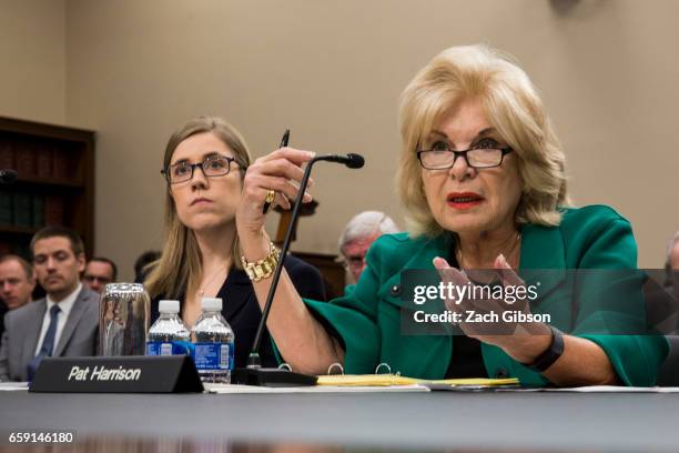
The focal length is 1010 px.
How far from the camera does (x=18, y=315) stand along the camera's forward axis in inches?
217

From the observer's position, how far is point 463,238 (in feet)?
7.39

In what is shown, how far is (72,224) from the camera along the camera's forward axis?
873cm

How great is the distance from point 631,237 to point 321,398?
1.02 meters

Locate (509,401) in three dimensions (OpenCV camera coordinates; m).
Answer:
(0.21, 0.22, 1.25)

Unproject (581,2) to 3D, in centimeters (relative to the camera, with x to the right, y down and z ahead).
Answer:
(134, -123, 555)

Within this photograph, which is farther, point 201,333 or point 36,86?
point 36,86

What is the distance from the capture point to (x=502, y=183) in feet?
7.16

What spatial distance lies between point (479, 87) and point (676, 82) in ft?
11.0

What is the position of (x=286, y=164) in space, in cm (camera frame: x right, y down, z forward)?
(-10, -12, 193)

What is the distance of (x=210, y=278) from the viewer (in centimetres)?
308

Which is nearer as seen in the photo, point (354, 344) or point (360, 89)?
point (354, 344)

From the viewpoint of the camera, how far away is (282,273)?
2.18m

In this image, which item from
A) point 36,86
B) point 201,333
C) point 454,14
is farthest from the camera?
point 36,86

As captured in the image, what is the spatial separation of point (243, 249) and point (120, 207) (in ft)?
21.7

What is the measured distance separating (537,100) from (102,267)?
5.24 meters

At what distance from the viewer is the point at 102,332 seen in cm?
235

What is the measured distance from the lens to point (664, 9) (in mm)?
5277

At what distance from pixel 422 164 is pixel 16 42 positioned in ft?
23.8

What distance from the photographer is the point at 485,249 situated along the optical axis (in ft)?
7.45

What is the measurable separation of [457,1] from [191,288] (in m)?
3.71

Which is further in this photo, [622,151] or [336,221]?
[336,221]

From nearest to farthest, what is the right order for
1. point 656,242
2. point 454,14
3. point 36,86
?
point 656,242, point 454,14, point 36,86
